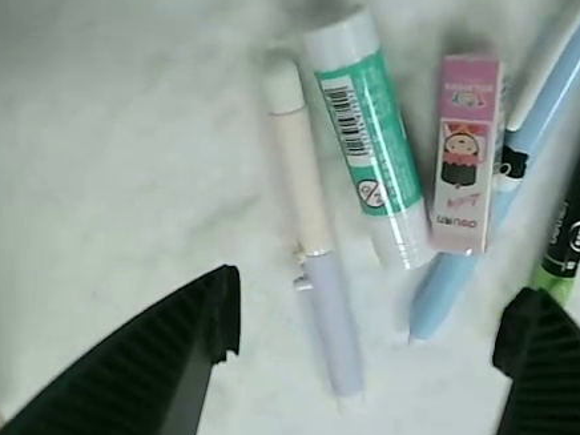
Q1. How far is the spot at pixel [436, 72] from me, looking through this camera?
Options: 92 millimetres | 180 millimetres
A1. 180 millimetres

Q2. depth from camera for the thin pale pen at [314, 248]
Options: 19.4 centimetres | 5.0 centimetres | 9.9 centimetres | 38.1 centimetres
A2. 19.4 centimetres

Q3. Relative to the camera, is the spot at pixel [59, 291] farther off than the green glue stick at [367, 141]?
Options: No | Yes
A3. Yes

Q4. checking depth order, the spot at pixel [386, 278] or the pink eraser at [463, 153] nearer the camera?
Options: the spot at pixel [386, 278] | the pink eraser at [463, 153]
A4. the pink eraser at [463, 153]

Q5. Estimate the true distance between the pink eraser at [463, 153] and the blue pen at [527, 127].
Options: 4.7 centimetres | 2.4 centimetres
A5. 2.4 centimetres

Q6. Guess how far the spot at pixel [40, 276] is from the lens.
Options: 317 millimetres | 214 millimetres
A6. 214 millimetres

